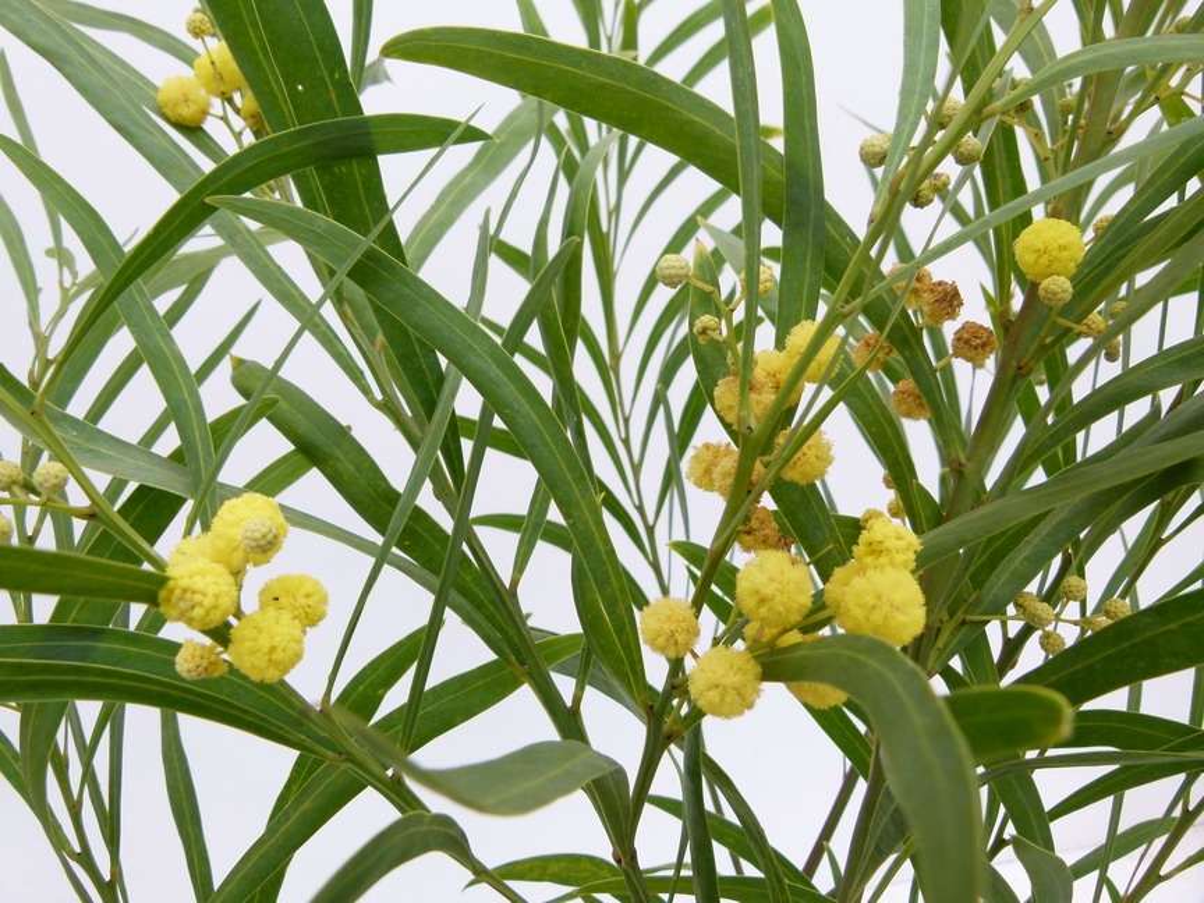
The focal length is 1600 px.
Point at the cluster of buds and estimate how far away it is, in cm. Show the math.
Location: (222, 588)
Edge pixels: (227, 500), (251, 679)
Size in the image = √((251 − 227)² + (679 − 500)²) = 181 px
Real size ≈ 1.9 cm
Distance from the camera = focal length × real size / size in the image = 1600 × 1.9 / 181 = 16.8 cm
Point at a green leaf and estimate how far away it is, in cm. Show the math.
Location: (505, 403)
Edge pixels: (275, 202), (643, 696)
Size in the image = √((643 − 275)² + (696 − 202)²) = 616 px
Real size ≈ 7.1 cm
Distance from the camera = focal length × real size / size in the image = 1600 × 7.1 / 616 = 18.4 cm
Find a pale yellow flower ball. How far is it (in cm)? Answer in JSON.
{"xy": [884, 605], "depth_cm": 16.7}
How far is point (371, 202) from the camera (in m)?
0.198
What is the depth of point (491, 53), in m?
0.180
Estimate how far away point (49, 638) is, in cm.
19.0
